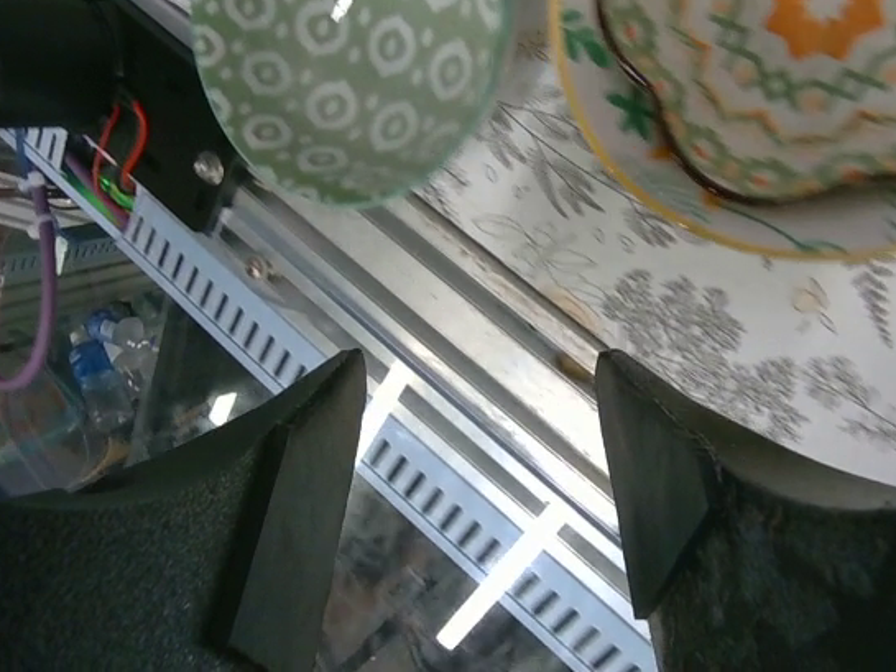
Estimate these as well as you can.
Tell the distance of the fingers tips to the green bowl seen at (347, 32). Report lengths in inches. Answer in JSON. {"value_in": 5.8}
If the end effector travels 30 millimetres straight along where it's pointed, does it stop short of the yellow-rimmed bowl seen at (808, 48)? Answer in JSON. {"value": true}
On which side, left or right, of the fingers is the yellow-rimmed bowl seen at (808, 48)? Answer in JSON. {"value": "right"}
